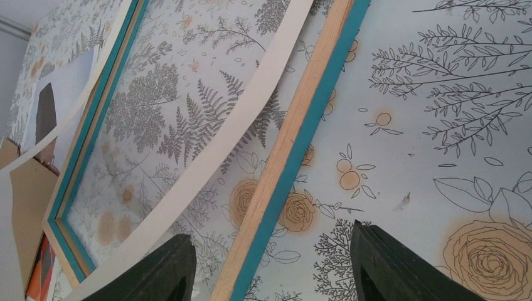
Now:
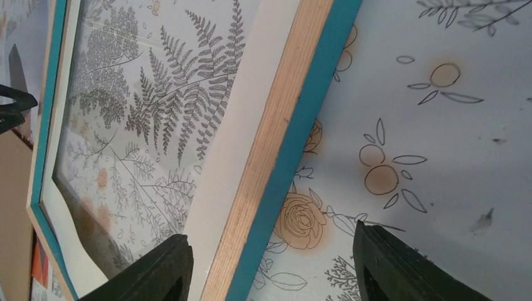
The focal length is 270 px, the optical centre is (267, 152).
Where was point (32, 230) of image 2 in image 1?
[39, 246]
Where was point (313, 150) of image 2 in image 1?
[308, 163]
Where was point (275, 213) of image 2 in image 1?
[280, 206]
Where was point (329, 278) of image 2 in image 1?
[316, 249]
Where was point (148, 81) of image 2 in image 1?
[183, 117]
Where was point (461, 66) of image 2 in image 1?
[391, 115]
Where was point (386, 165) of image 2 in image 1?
[353, 171]
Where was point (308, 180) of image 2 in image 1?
[304, 183]
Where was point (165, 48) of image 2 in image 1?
[201, 94]
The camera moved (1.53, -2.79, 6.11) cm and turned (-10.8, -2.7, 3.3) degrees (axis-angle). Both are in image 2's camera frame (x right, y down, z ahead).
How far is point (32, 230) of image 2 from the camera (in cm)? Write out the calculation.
In image 1: (39, 246)
Lens distortion: small
Without the rotation = (39, 246) rotated by (10.8, 2.7, -3.3) degrees = (74, 201)
Disparity in x = 74 - 32 = 42 px
Pixels from centre = 74 - 267 = -193 px
Depth = (focal length × move right - pixels from centre × move ahead) / disparity = (270 × 1.53 - (-193) × 6.11) / 42 = (413.1 - (-1179.23)) / 42 = 1592.33 / 42 = 37.9 cm
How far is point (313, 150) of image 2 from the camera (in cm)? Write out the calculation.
In image 1: (308, 163)
Lens distortion: small
Without the rotation = (308, 163) rotated by (10.8, 2.7, -3.3) degrees = (321, 109)
Disparity in y = 109 - 150 = -41 px
Pixels from centre = 109 - 152 = -43 px
Depth = (focal length × move down - pixels from centre × move ahead) / disparity = (270 × (-2.79) - (-43) × 6.11) / (-41) = (-753.3 - (-262.73)) / (-41) = -490.57 / (-41) = 12.0 cm
